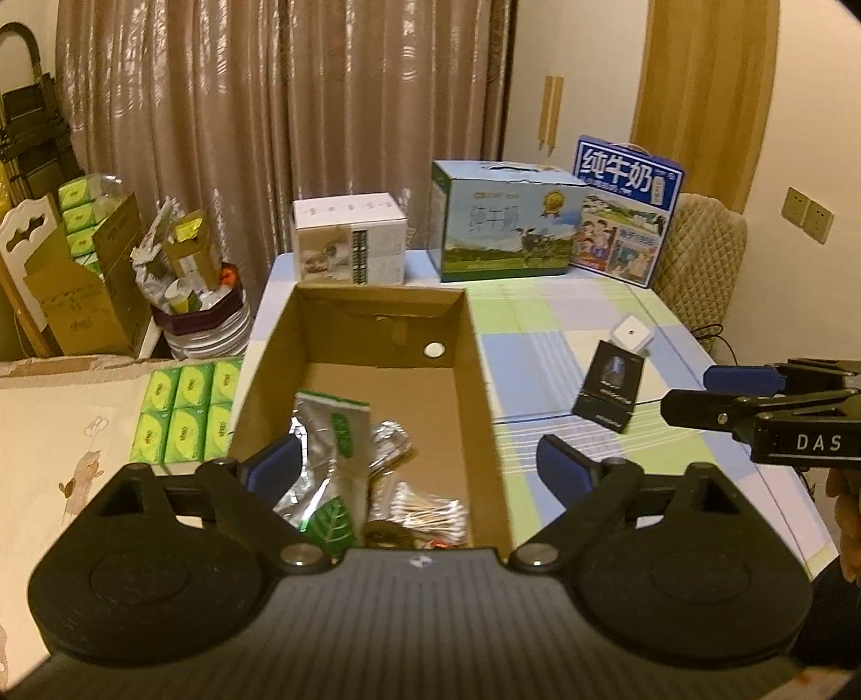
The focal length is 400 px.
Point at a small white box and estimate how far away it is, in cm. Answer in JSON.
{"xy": [351, 239], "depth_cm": 62.8}
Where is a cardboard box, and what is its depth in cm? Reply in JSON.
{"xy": [500, 219], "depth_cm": 68.1}
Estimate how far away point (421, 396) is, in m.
0.517
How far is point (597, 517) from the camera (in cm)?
7.0
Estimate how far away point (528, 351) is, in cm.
60.3
